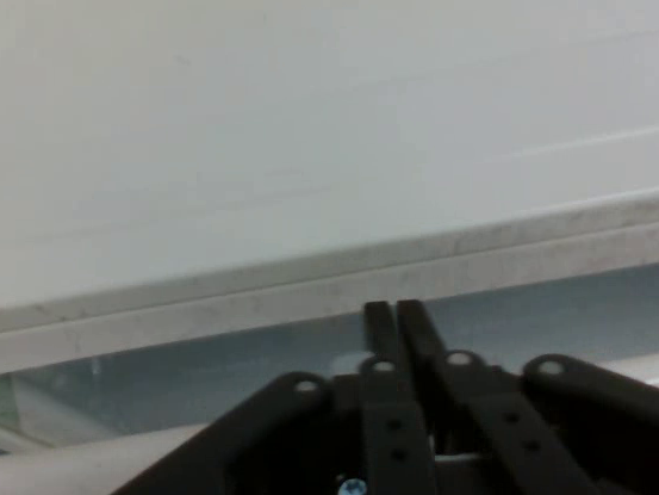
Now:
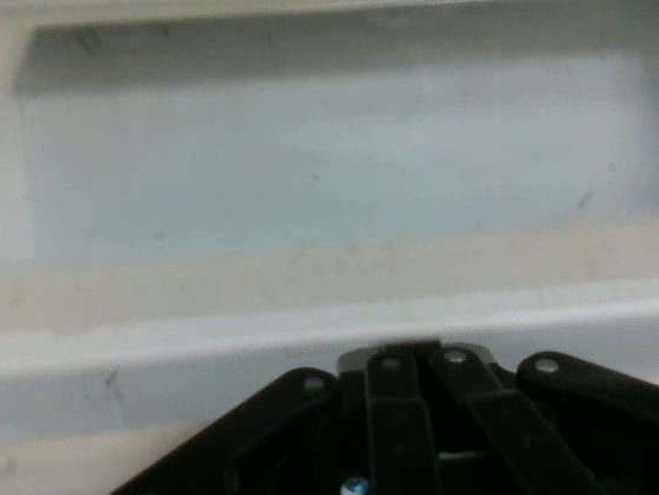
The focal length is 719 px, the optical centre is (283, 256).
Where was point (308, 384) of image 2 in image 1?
moved
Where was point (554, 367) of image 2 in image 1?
moved
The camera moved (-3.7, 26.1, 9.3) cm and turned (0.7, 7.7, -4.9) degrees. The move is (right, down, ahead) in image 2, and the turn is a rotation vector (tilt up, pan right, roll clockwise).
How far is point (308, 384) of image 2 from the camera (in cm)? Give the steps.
Match in image 1: it moved, so can't triangulate
Depth by eye ≈ 14.1 cm
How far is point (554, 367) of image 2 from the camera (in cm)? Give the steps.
Match in image 1: it moved, so can't triangulate
Depth by eye ≈ 14.5 cm
